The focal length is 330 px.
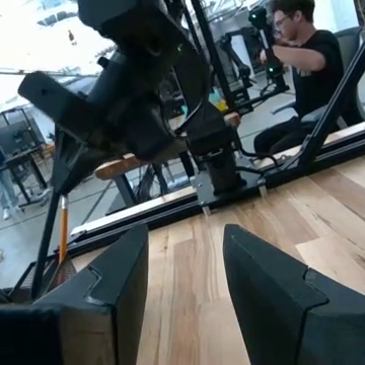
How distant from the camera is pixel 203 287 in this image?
0.404m

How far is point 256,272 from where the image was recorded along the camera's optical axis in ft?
0.259

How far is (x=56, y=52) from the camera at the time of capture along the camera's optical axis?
4376mm

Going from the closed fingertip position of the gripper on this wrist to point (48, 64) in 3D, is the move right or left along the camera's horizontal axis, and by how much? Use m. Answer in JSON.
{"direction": "left", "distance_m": 1.850}

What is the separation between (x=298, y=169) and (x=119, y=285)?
577 millimetres

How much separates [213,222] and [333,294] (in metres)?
0.500

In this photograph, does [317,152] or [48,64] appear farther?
[48,64]

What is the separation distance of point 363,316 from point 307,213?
0.458 meters

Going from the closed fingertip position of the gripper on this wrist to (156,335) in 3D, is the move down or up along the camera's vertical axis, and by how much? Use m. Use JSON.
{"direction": "down", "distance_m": 0.146}

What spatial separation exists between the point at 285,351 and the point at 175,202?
0.604 meters

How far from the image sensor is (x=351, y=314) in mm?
48

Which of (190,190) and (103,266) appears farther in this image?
(190,190)

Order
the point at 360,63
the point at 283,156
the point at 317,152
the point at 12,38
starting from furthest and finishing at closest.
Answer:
1. the point at 12,38
2. the point at 283,156
3. the point at 317,152
4. the point at 360,63

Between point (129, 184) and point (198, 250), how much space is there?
4.119 feet

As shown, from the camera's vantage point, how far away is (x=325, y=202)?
491mm

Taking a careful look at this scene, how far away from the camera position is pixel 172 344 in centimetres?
33.3

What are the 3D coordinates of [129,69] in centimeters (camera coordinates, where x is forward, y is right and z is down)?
(29.3, -4.8, -10.2)

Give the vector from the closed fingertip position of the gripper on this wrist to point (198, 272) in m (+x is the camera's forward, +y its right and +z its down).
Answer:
(0.329, 0.017, 0.100)

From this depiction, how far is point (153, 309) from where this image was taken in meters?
0.398

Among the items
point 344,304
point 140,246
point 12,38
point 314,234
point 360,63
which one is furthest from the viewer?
point 12,38

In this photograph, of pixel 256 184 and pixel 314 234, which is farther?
pixel 256 184

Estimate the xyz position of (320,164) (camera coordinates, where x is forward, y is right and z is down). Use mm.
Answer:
(594, 242, -31)

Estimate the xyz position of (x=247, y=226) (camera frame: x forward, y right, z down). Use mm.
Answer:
(506, 98, 67)

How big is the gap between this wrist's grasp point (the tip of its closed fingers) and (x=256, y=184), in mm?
501

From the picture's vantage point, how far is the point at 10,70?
13.761 ft

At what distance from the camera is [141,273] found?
83 millimetres

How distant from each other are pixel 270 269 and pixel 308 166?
1.841 ft
